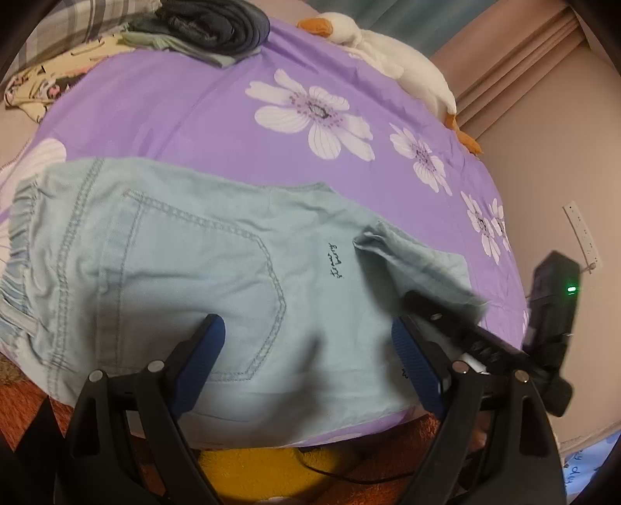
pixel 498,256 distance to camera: 574 mm
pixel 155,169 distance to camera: 123 mm
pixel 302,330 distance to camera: 162 mm
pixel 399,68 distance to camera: 592 mm
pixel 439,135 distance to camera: 628 mm
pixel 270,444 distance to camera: 108 mm
